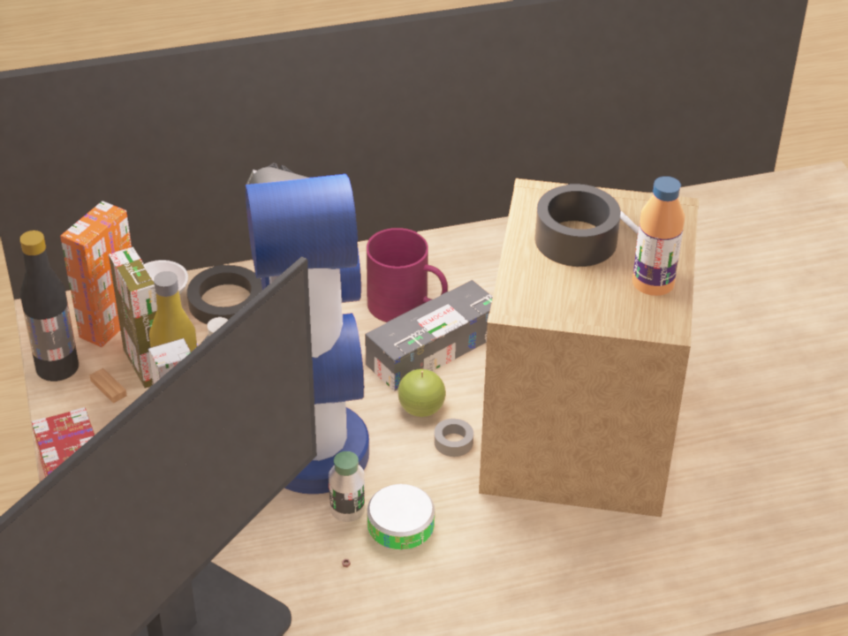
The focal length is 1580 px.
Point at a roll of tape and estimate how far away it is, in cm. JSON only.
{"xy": [450, 445], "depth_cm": 208.1}
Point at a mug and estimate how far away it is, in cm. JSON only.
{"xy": [398, 273], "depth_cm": 222.0}
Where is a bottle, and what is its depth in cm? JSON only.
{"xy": [46, 314], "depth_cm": 210.5}
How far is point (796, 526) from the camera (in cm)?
200.9
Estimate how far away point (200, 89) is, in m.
2.417
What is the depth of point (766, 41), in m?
2.661
